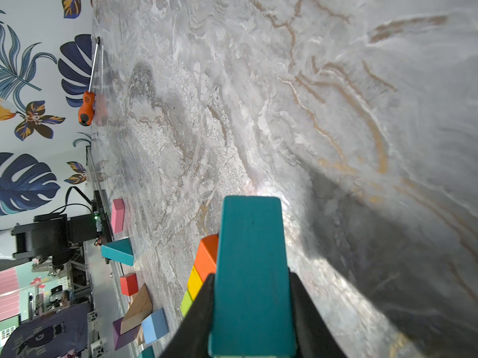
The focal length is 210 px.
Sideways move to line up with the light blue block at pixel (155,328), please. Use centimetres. 12.3 centimetres left.
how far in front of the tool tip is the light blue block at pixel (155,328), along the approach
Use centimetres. 8.6 centimetres.
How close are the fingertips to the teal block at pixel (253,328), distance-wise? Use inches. 1.1 inches.
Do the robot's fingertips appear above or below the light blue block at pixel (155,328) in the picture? Above.
